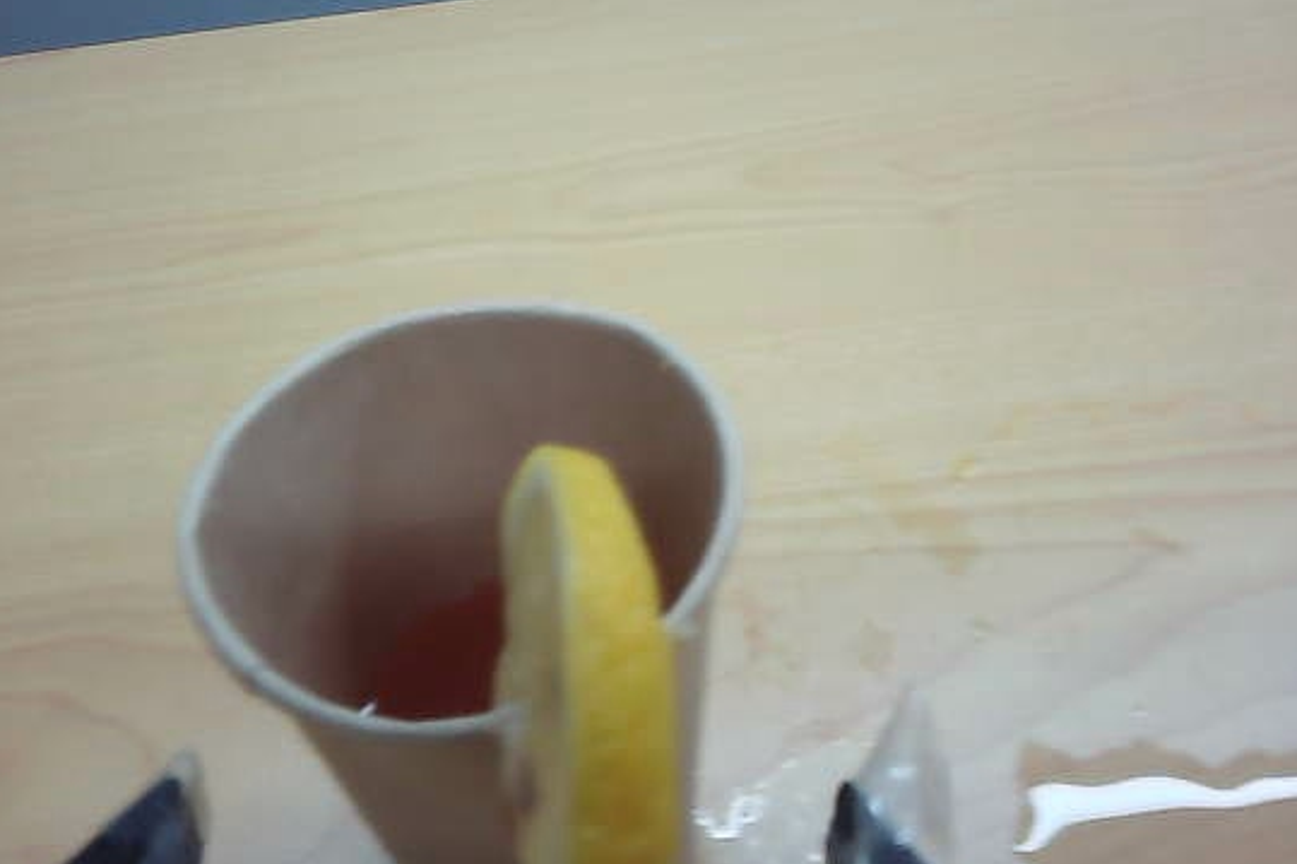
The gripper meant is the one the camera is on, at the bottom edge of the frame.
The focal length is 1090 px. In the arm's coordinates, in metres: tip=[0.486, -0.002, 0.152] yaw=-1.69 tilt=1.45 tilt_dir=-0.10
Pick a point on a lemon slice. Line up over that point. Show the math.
Lemon slice: at (590, 708)
Going straight down, the gripper lands at: (504, 827)
Gap right in the picture ≈ 0.010 m
Gap up in the picture ≈ 0.000 m
Picture right, in the arm's axes = (cos(yaw), sin(yaw)) = (cos(-1.69), sin(-1.69)) = (-0.119, -0.993)
Picture up, in the arm's axes = (-sin(yaw), cos(yaw)) = (0.993, -0.119)
Move = gap right × picture right + gap up × picture up = 0.010 × (-0.119, -0.993) + 0.000 × (0.993, -0.119) = (-0.001, -0.010) m
Goal = tip + move = (0.486, -0.002) + (-0.001, -0.010) = (0.485, -0.012) m
Distance to move = √((-0.001)² + (-0.010)²) = 0.010 m
Already lined up (within 0.02 m)? 0.010 < 0.02, so yes
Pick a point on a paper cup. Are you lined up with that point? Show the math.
Paper cup: at (338, 530)
Going straight down, the gripper lands at: (504, 827)
Gap right in the picture ≈ -0.038 m
Gap up in the picture ≈ 0.071 m
Picture right, in the arm's axes = (cos(yaw), sin(yaw)) = (cos(-1.69), sin(-1.69)) = (-0.119, -0.993)
Picture up, in the arm's axes = (-sin(yaw), cos(yaw)) = (0.993, -0.119)
Move = gap right × picture right + gap up × picture up = -0.038 × (-0.119, -0.993) + 0.071 × (0.993, -0.119) = (0.075, 0.029) m
Goal = tip + move = (0.486, -0.002) + (0.075, 0.029) = (0.561, 0.027) m
Distance to move = √(0.075² + 0.029²) = 0.080 m
Lined up (within 0.02 m)? 0.080 ≥ 0.02, so no
